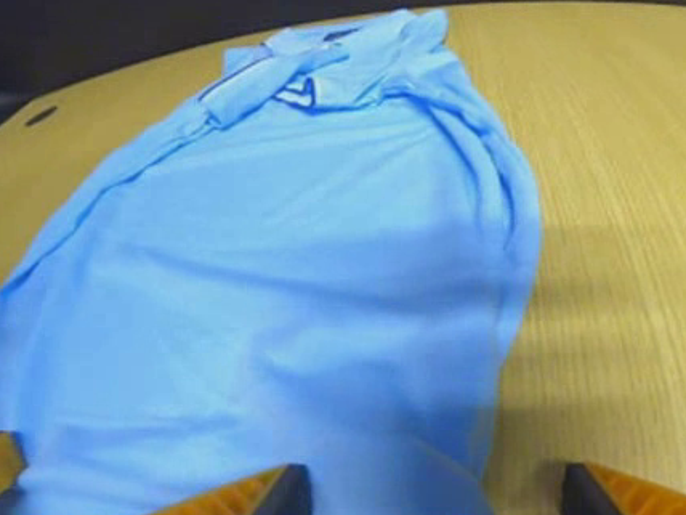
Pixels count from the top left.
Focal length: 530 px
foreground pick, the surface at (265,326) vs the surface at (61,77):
surface at (265,326)
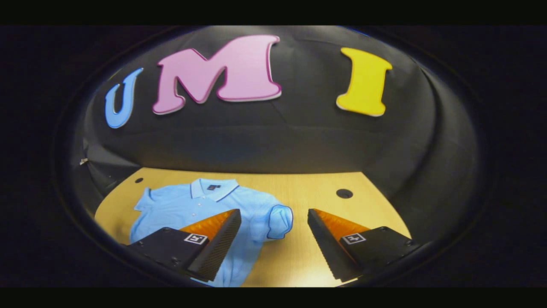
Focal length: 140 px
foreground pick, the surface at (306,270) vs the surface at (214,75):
surface at (306,270)
